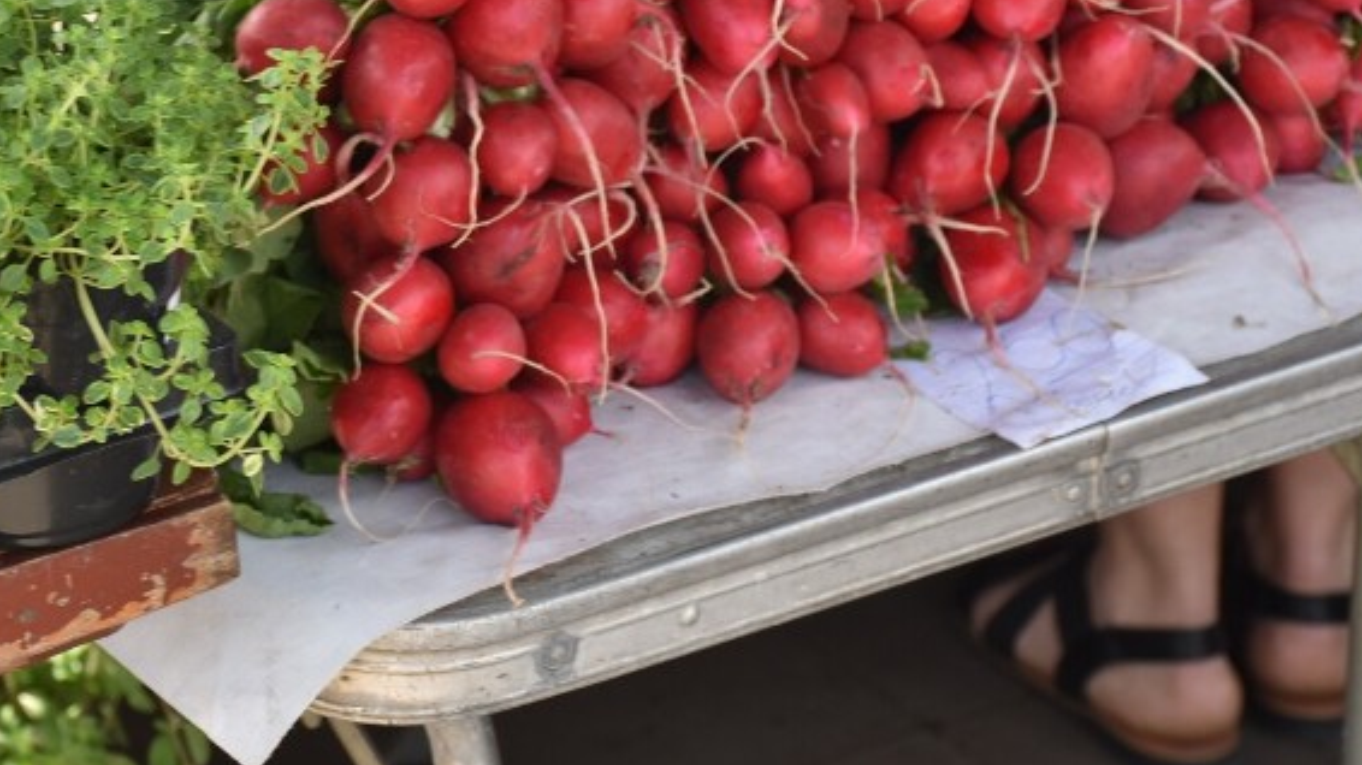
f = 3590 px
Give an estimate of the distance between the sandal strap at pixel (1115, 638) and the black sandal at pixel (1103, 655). about 1.2 centimetres
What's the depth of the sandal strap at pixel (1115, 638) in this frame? about 190.4 centimetres
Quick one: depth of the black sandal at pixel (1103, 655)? about 190.8 centimetres
